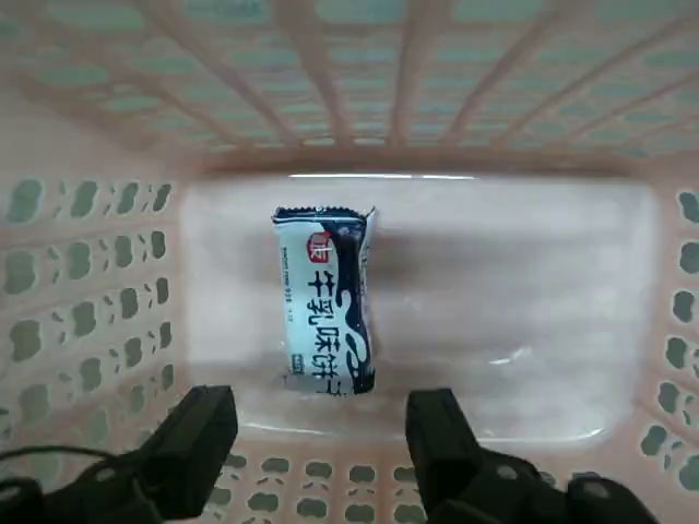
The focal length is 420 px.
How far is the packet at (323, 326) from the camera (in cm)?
20.0
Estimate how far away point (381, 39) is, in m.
0.081
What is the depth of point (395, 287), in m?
0.215
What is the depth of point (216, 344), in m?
0.225
